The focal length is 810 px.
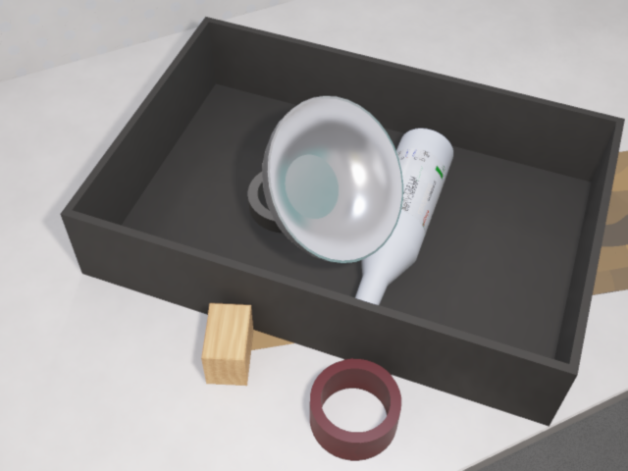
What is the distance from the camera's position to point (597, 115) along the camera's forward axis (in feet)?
3.460

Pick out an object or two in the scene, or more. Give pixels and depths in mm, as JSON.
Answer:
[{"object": "block", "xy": [228, 344], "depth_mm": 901}, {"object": "bottle", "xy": [416, 210], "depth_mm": 1012}, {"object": "bowl", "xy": [333, 180], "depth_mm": 999}]

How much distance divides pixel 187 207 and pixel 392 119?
32.6cm

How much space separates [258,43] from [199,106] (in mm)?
137

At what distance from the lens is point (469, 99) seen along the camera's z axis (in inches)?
43.52

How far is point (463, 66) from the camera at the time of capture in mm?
1297

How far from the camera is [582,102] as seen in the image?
124.7 cm

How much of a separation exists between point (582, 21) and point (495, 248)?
537 mm

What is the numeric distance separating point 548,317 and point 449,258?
0.144 metres

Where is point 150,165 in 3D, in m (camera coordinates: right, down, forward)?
(-0.226, -0.097, 1.116)

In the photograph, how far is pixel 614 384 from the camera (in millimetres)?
946

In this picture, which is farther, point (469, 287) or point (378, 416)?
point (469, 287)

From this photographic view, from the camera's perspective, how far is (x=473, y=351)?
85.2 centimetres

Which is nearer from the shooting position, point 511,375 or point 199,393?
point 511,375

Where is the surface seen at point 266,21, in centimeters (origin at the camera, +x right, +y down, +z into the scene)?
(-8.0, -36.2, 136.3)

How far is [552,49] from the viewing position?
1.325m

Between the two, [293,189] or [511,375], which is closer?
[511,375]

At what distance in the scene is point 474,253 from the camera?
1.059m
